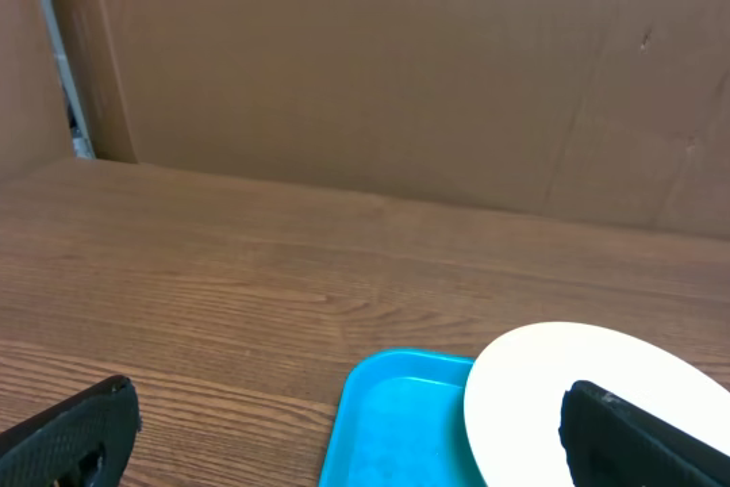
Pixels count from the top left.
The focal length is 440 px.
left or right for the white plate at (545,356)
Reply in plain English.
The white plate is positioned to the gripper's right.
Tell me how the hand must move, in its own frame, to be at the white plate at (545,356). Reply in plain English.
You'd move 0.137 m to the right, 0.133 m down and 0.170 m forward.
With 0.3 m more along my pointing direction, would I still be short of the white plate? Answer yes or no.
No.
